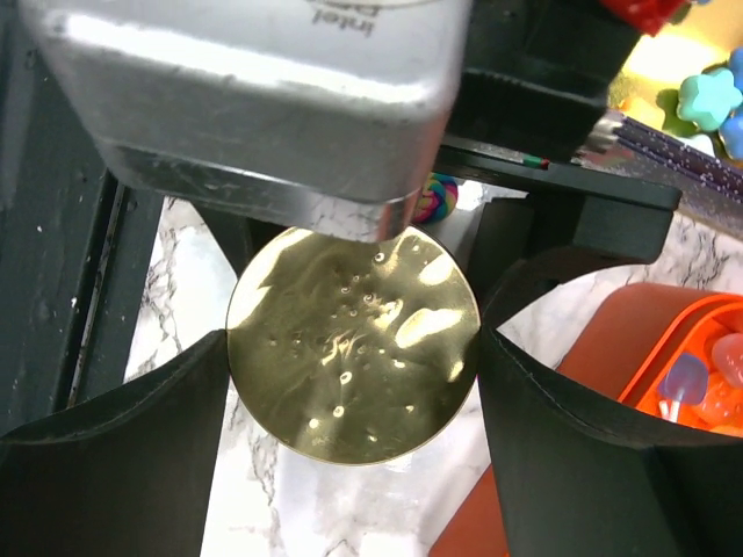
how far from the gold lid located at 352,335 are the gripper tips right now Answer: ~0.3 inches.
